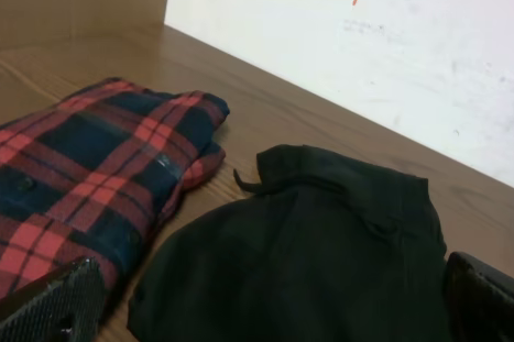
jaw tips to the red plaid shirt located at column 58, row 191 forward along the gripper's axis: 12.9 centimeters
L/R of the red plaid shirt located at column 58, row 191 w.r.t. gripper: left
tool tip to the teal garment located at column 308, row 265: 16.6 centimeters
